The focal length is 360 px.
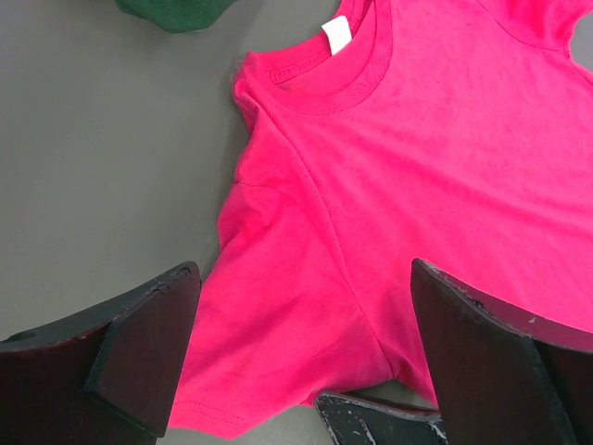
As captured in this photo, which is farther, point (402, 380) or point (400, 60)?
point (400, 60)

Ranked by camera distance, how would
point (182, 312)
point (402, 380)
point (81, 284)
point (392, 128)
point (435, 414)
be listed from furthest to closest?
point (392, 128)
point (402, 380)
point (81, 284)
point (435, 414)
point (182, 312)

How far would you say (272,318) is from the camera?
27.1cm

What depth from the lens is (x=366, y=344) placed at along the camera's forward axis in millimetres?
285

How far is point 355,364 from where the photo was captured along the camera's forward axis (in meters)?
0.279

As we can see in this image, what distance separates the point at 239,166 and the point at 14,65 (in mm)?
176

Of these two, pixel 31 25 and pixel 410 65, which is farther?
pixel 410 65

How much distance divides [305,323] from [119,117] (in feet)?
0.690

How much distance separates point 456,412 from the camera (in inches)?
4.06

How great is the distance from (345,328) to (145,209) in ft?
0.580

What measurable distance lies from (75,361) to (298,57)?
306 mm

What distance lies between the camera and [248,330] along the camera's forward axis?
265 mm

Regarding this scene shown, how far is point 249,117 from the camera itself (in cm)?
29.0

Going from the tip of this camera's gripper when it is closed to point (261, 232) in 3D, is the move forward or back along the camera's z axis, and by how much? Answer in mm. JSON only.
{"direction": "forward", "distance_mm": 127}

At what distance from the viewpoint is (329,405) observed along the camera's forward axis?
0.253 metres

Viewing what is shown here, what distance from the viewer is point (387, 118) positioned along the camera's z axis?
0.336m

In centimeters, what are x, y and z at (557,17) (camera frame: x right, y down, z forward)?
(27.8, -22.4, 39.0)

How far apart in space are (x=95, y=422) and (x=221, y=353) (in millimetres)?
186

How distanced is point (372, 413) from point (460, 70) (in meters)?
0.334

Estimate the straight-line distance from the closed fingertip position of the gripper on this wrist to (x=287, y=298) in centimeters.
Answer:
13.4

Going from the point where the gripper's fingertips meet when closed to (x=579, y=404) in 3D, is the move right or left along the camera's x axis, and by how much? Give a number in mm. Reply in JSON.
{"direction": "right", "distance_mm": 44}

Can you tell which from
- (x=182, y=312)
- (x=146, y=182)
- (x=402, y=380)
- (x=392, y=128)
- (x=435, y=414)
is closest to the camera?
(x=182, y=312)

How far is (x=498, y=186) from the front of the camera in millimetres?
359

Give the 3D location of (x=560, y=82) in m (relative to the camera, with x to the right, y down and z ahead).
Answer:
(0.296, -0.160, 0.410)

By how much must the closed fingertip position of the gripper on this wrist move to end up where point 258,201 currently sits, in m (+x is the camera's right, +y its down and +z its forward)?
(-0.034, -0.035, 0.126)

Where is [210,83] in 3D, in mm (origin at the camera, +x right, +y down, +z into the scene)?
(-74, -114, 296)
